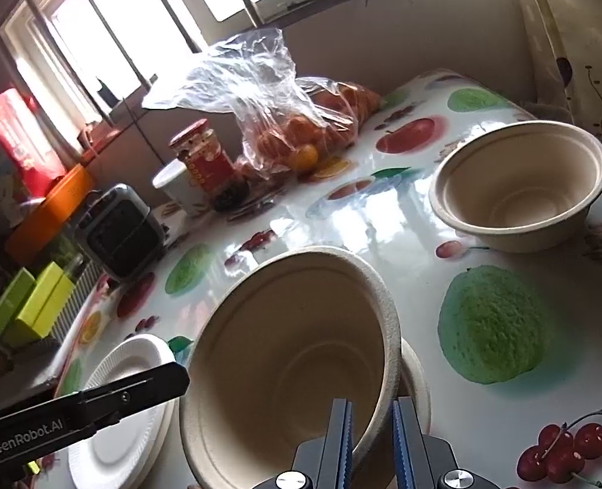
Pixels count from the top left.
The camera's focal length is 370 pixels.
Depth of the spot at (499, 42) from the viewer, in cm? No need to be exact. 57 centimeters
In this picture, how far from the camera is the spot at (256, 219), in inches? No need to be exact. 18 inches
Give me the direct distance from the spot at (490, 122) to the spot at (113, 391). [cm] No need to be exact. 42 centimeters
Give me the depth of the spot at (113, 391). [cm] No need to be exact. 15 centimeters
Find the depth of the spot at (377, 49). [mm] 625 millimeters
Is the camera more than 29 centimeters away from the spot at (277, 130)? yep
